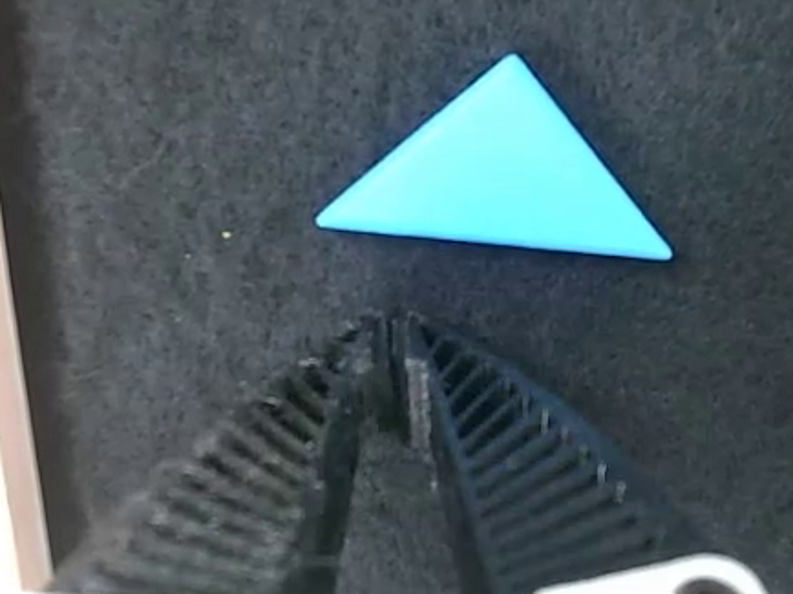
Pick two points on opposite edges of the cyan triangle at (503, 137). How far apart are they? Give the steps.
Physical span ≈ 2.5 cm
Edges: (493, 244), (511, 53)
Span in the image = √((511 - 493)² + (244 - 53)²) = 192 px
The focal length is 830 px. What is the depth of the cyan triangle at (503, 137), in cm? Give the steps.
Distance from the camera = focal length · physical span / span in the image = 830 · 2.5 / 192 = 10.8 cm
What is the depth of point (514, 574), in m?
0.082
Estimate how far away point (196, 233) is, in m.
0.120
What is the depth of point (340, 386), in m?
0.107
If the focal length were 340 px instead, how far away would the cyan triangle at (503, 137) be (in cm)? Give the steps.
Distance from the camera = focal length · physical span / span in the image = 340 · 2.5 / 192 = 4.4 cm
